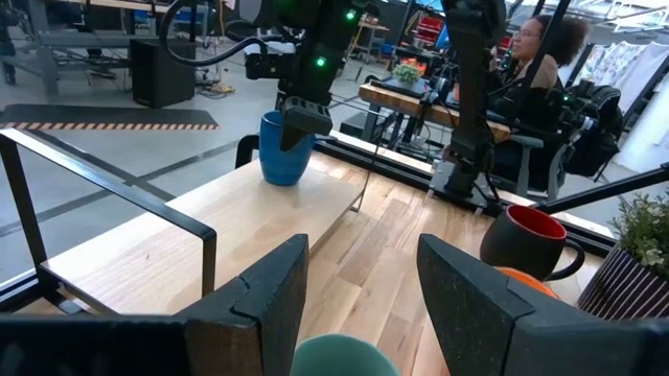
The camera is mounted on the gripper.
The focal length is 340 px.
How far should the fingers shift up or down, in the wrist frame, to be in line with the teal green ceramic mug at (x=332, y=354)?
148 millimeters down.

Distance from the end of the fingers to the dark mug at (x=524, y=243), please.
433 millimeters.

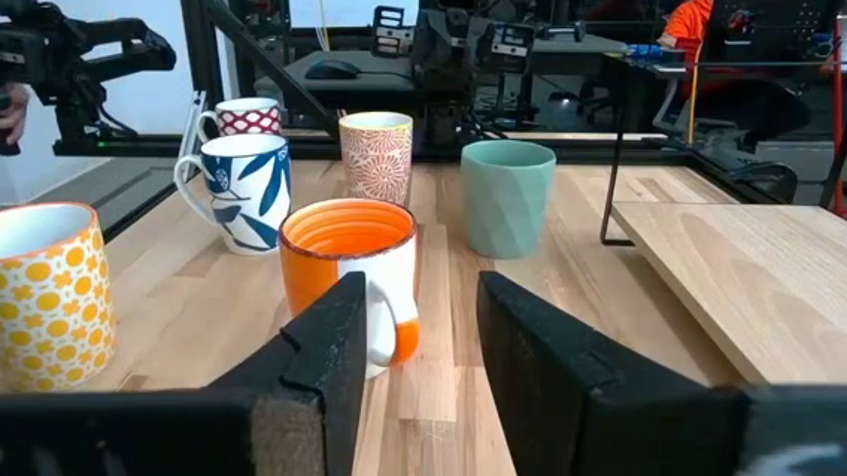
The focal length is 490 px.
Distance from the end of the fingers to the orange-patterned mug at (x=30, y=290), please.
272 millimeters.

